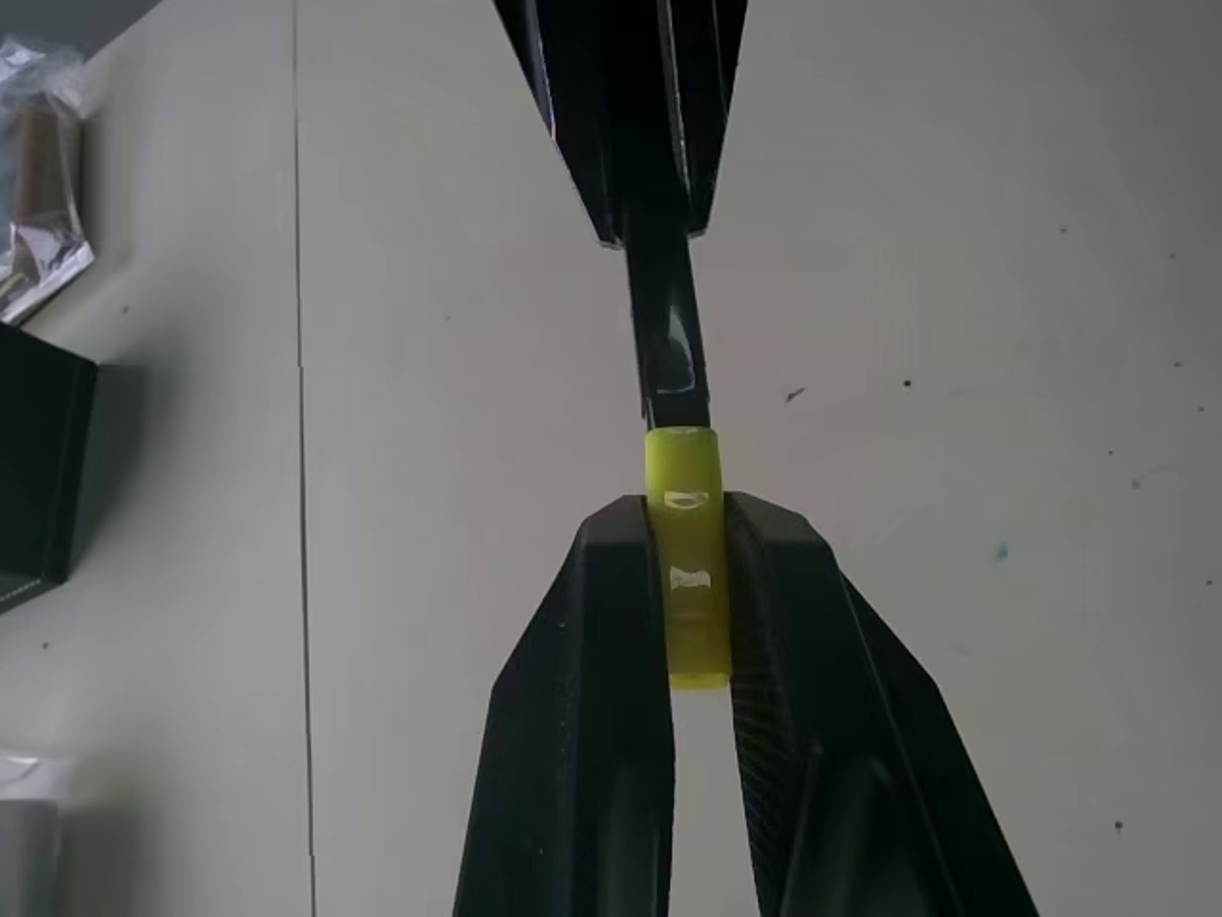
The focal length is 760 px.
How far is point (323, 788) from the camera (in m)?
0.218
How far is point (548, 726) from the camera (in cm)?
6.2
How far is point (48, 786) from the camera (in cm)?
27.0
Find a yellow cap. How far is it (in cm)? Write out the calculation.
Location: (680, 453)
Edges: (680, 429), (698, 688)
Span in pixels = √((698 - 680)² + (688 - 429)²) = 260 px
Actual span ≈ 3.1 cm
Depth = focal length · actual span / span in pixels = 760 · 3.1 / 260 = 9.1 cm
